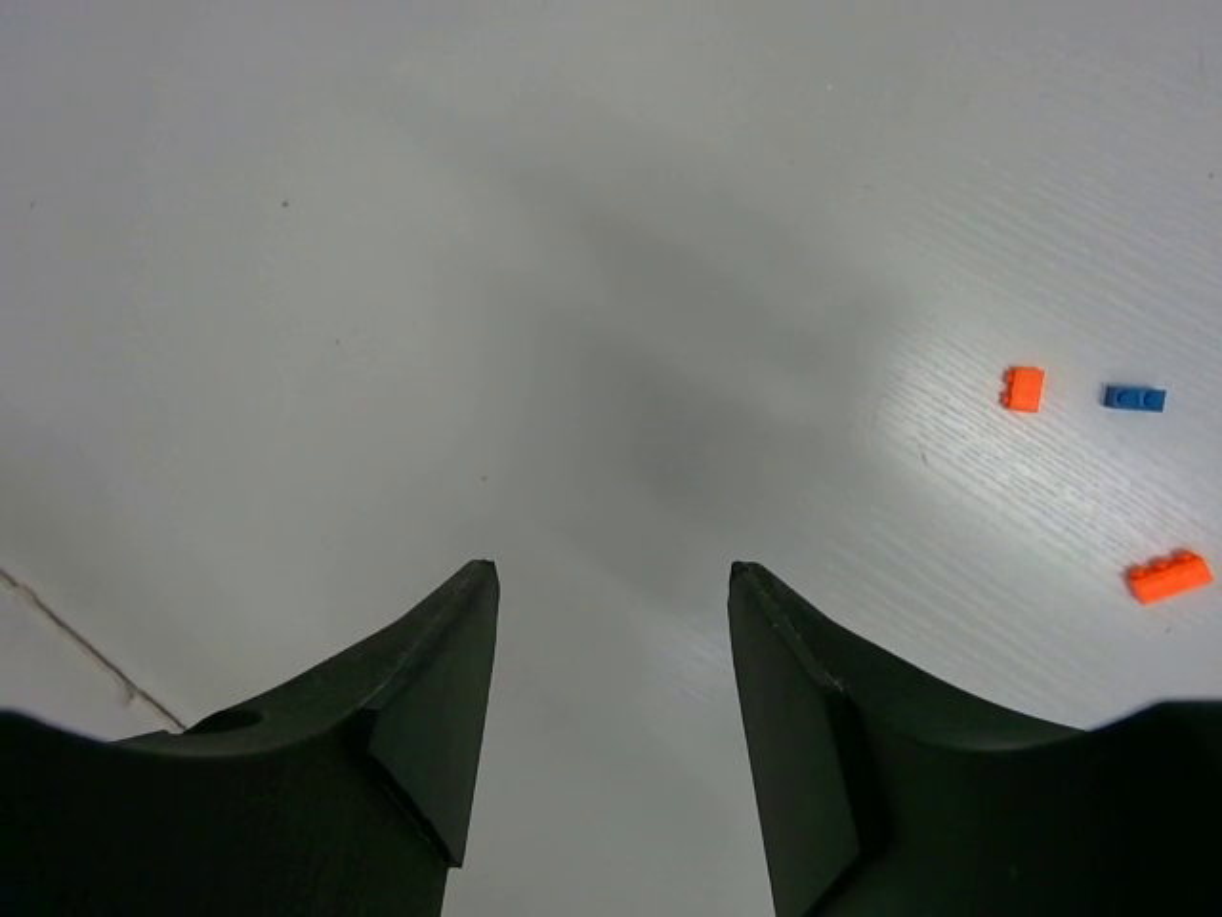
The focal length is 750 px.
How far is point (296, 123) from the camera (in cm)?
34.8
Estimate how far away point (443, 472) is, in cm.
35.1
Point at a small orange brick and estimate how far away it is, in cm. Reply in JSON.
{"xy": [1024, 386], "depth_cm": 27.3}
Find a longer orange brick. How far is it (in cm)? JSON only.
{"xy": [1169, 574], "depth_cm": 26.8}
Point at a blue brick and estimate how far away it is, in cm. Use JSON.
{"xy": [1135, 400], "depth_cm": 26.4}
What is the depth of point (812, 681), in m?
0.086
